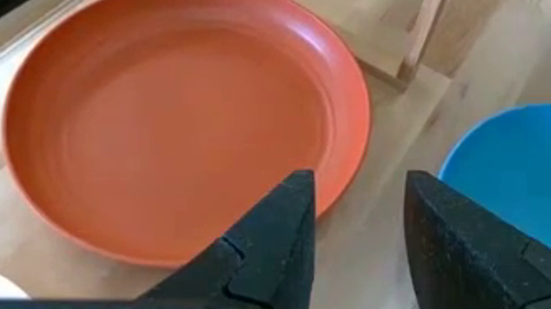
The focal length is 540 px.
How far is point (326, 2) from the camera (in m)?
0.411
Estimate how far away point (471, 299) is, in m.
0.073
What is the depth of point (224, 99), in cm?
33.6
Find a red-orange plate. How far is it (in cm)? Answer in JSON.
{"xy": [189, 94], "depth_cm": 33.5}
